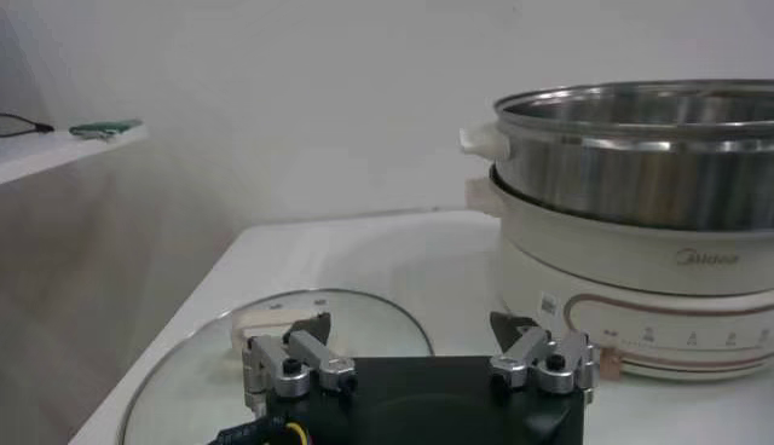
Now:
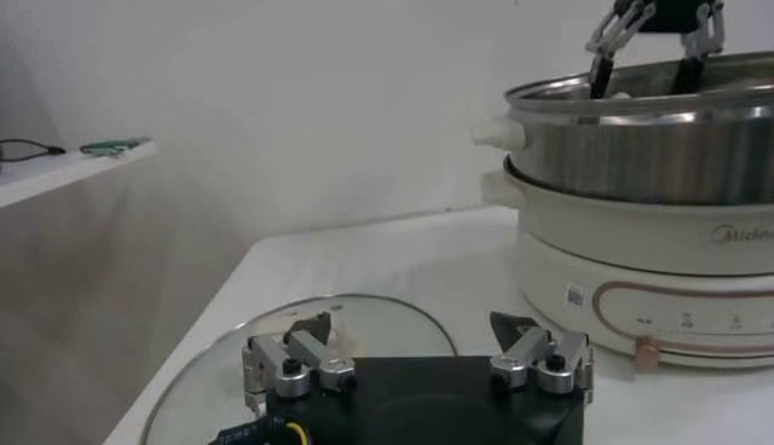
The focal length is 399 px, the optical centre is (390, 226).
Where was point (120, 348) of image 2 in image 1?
[101, 329]
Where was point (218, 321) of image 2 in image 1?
[202, 309]
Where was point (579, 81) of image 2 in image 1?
[569, 94]
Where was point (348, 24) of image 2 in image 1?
[347, 20]
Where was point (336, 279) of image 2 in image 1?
[321, 274]
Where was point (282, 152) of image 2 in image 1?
[274, 144]
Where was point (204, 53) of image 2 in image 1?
[200, 39]
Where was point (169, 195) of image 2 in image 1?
[158, 179]
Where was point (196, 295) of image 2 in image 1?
[180, 280]
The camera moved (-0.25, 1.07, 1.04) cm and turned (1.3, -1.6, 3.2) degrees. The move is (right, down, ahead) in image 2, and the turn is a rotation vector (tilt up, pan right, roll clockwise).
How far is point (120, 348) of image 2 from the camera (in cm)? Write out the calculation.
Same point in image 1: (101, 329)
Lens distortion: small
With the camera's turn undone = (101, 329) rotated by (-1.3, 1.6, -3.2) degrees = (122, 352)
Shift in y = 352 - 348 = 4 px, too small to triangulate
Depth by eye: about 85.0 cm
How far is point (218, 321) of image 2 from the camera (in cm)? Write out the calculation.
Same point in image 1: (202, 309)
Lens distortion: small
With the camera's turn undone = (202, 309) rotated by (-1.3, 1.6, -3.2) degrees = (220, 327)
Shift in y = 327 - 321 = 6 px, too small to triangulate
Depth by eye: about 49.7 cm
